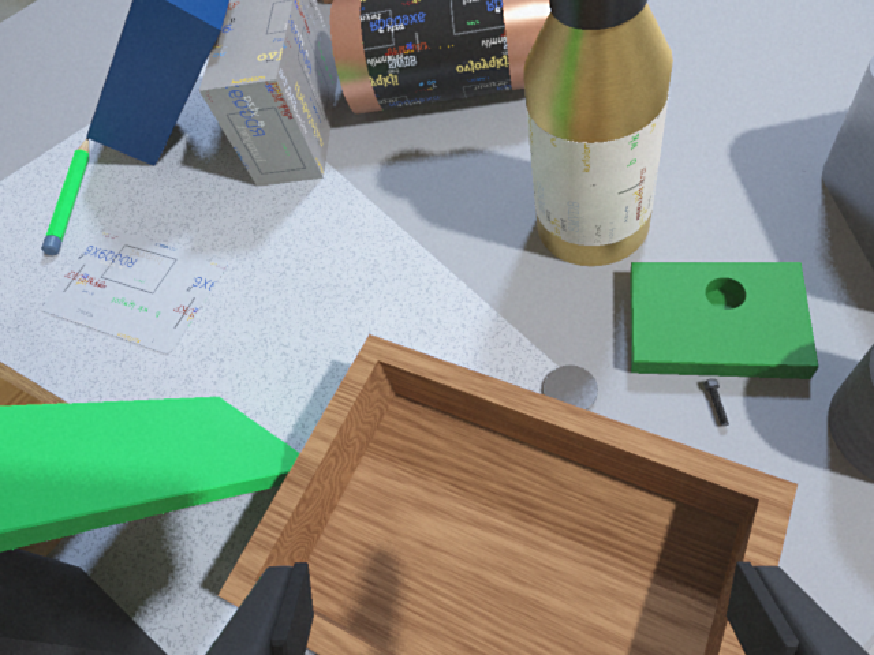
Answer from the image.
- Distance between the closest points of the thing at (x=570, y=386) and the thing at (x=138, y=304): 16.6 centimeters
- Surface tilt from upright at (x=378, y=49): 39 deg
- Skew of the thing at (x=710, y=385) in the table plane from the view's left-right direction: 85 deg
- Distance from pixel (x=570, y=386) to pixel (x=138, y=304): 20.9 centimeters
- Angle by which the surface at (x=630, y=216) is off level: 90 deg
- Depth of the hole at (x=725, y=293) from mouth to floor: 0.9 centimeters
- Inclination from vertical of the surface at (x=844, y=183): 0 deg
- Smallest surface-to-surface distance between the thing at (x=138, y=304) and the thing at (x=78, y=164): 1.3 centimeters
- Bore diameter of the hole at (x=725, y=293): 1.5 centimeters
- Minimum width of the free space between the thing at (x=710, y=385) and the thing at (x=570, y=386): 3.8 centimeters
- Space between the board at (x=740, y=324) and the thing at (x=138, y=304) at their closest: 18.9 centimeters
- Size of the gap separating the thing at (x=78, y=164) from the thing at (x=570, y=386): 26.4 centimeters
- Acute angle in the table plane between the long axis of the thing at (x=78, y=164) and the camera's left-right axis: 88 deg
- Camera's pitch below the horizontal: 58 deg
